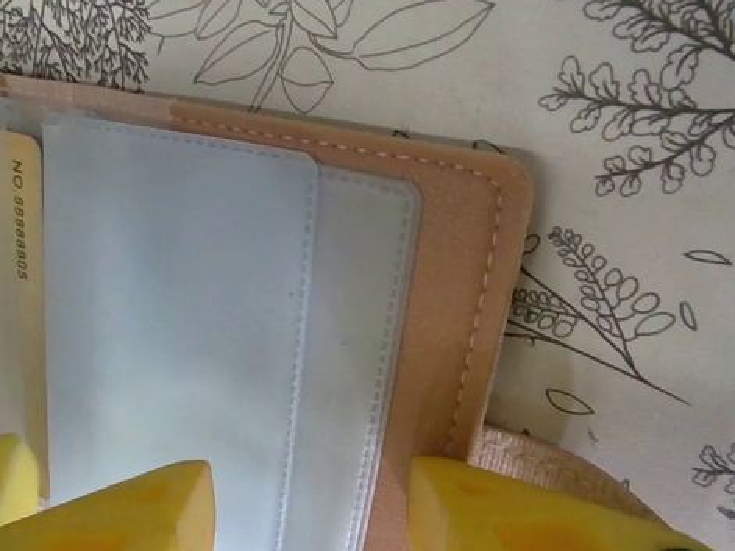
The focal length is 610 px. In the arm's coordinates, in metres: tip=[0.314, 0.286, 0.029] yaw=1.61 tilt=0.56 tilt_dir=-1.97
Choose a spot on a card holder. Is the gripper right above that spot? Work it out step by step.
Card holder: at (456, 242)
Where the gripper would land: (340, 458)
Gap right in the image ≈ 0.018 m
Gap up in the image ≈ 0.038 m
Image right, in the arm's axes = (cos(yaw), sin(yaw)) = (cos(1.61), sin(1.61)) = (-0.039, 0.999)
Image up, in the arm's axes = (-sin(yaw), cos(yaw)) = (-0.999, -0.039)
Move = gap right * image right + gap up * image up = 0.018 * (-0.039, 0.999) + 0.038 * (-0.999, -0.039) = (-0.039, 0.016) m
Target = tip + move = (0.314, 0.286) + (-0.039, 0.016) = (0.275, 0.302) m
Distance to move = sqrt((-0.039)^2 + 0.016^2) = 0.042 m
Lined up (within 0.02 m)? 0.042 >= 0.02, so no
